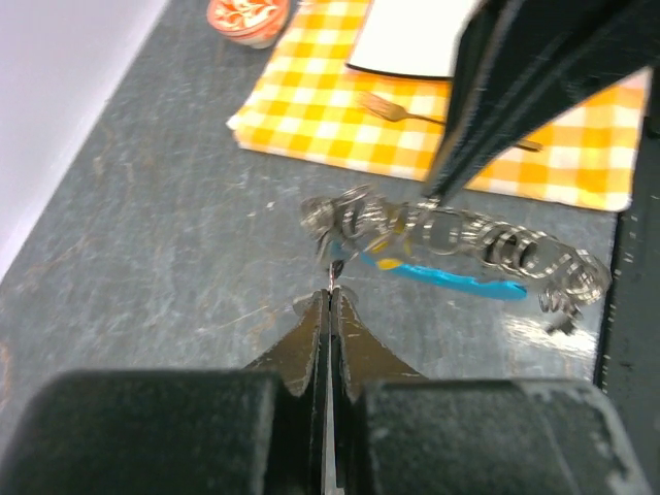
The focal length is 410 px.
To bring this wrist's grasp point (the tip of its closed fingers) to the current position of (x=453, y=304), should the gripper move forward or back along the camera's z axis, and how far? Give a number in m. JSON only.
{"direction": "forward", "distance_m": 0.232}

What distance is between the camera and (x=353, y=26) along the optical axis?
54.4cm

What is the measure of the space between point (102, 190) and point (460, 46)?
1.765 feet

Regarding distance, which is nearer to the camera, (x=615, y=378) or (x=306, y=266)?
(x=615, y=378)

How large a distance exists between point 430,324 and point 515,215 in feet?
0.451

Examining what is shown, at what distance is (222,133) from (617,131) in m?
0.454

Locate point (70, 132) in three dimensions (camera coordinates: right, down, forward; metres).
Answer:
(-0.406, -0.179, 0.612)

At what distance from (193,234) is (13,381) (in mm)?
275

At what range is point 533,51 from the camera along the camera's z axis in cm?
12.6

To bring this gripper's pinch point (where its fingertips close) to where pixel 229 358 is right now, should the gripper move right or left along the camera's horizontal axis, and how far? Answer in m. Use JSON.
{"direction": "left", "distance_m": 0.109}

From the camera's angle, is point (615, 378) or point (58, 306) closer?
point (615, 378)

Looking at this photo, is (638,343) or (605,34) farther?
(638,343)

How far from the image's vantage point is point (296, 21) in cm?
57.4

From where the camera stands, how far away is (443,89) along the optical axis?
468 mm

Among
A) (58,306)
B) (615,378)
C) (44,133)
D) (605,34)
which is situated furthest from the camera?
(44,133)

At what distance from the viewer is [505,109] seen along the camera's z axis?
0.144m

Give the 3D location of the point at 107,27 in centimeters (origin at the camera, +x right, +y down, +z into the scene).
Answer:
(-36.2, -35.2, 63.5)

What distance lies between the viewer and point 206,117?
0.560 metres

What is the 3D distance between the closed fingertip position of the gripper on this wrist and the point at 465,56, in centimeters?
12.4

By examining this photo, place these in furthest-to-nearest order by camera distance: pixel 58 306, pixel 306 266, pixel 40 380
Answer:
pixel 58 306 → pixel 40 380 → pixel 306 266

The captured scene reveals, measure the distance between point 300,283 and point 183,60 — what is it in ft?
1.409

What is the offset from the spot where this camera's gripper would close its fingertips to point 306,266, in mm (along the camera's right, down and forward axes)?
(-30, 0, 286)

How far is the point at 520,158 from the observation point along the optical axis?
412 millimetres

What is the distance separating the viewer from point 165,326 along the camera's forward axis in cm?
45.3

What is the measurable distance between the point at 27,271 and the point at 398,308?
499 mm

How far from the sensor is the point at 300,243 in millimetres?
447

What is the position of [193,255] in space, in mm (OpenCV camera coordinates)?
(-169, 7, 479)
